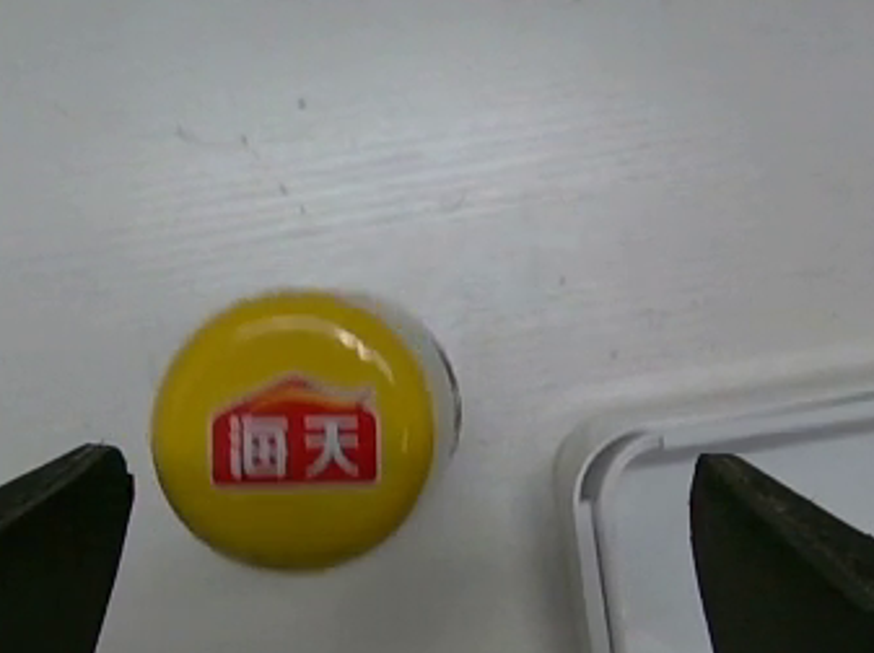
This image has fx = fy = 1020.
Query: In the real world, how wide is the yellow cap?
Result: Approx. 3.2 centimetres
